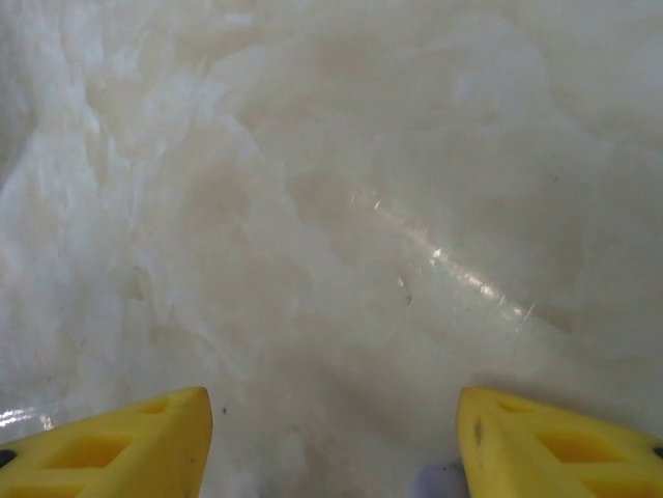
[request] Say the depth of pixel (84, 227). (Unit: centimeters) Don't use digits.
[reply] eighteen centimetres
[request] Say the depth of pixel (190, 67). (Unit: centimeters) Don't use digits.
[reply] fifteen centimetres
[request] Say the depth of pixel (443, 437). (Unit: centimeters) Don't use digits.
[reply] ten centimetres
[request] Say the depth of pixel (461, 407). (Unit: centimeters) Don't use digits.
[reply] nine centimetres
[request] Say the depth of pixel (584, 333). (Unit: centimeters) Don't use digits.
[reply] nine centimetres
